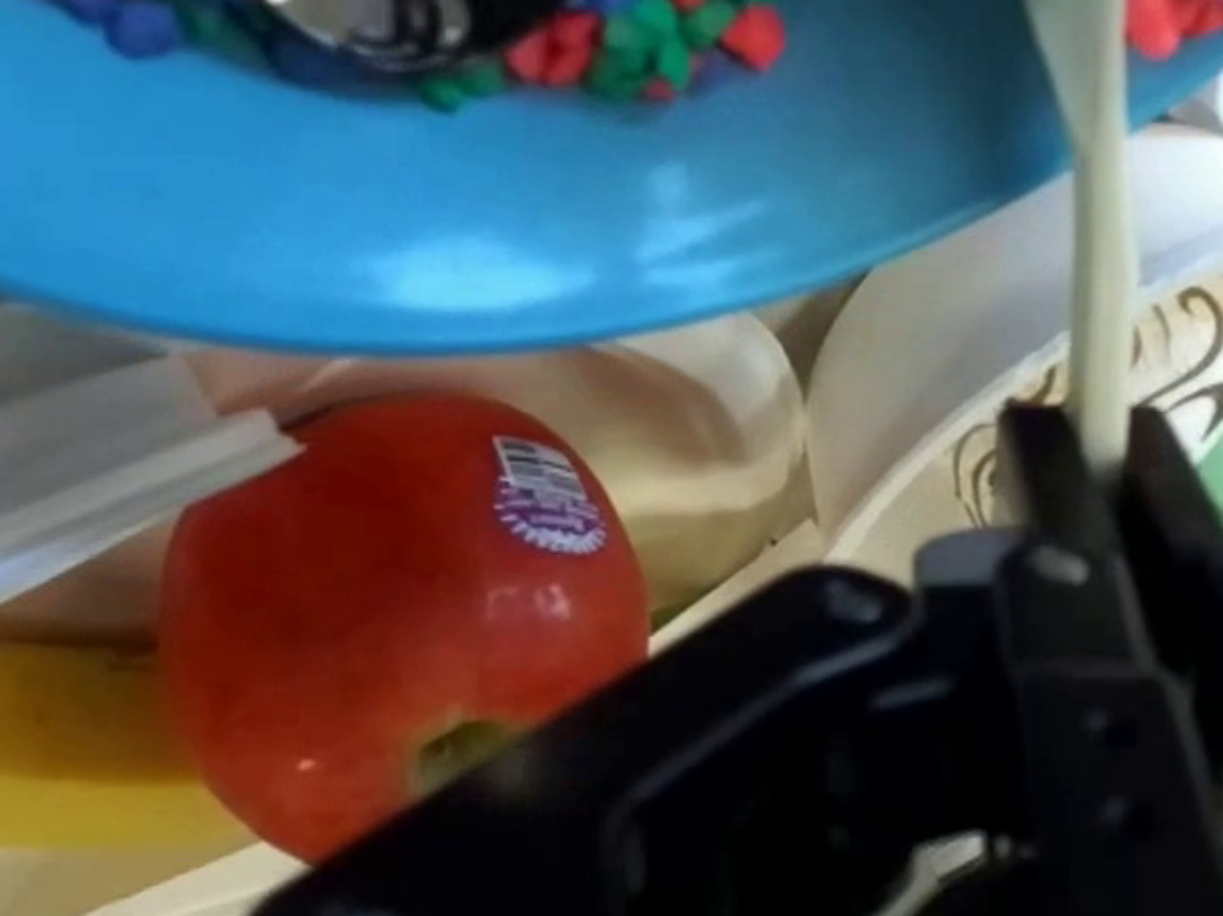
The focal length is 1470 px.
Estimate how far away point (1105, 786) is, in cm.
9.0
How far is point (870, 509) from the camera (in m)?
0.25
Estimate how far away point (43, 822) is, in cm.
24.3
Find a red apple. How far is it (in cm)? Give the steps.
Position in the image: (400, 609)
Edge pixels: (177, 724), (587, 470)
Size in the image = √((587 - 177)² + (724 - 470)²) = 482 px
Real size ≈ 7.0 cm
Depth = focal length × real size / size in the image = 1470 × 7.0 / 482 = 21.3 cm
